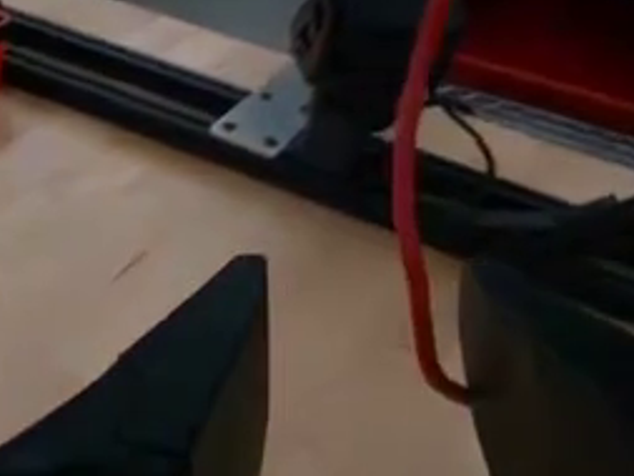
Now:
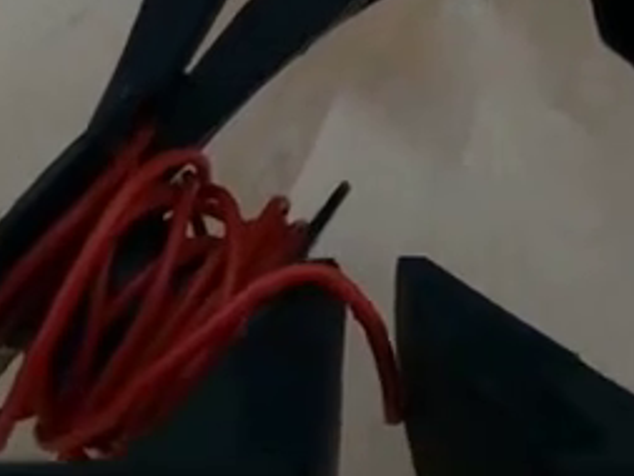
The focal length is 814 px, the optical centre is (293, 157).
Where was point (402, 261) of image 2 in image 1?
on the gripper
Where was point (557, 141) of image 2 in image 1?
out of view
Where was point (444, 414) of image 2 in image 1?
on the gripper
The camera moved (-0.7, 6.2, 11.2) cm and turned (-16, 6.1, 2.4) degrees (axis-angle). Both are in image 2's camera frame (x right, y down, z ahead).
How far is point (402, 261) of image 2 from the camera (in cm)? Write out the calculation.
Same point in image 1: it moves with the camera, so can't triangulate
Estimated depth ≈ 10.9 cm
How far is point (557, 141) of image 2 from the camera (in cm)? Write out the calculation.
Same point in image 1: out of view, so can't triangulate
Estimated depth ≈ 27.2 cm
